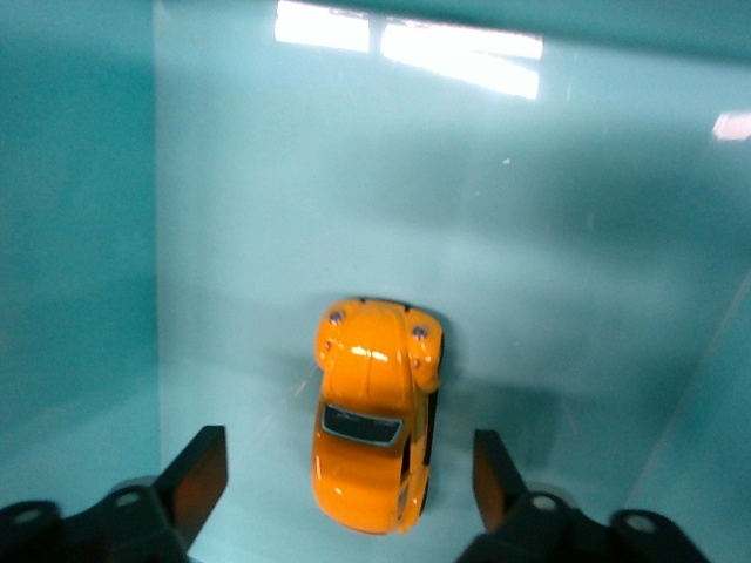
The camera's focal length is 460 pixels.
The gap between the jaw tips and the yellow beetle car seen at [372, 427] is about 1.7 centimetres.
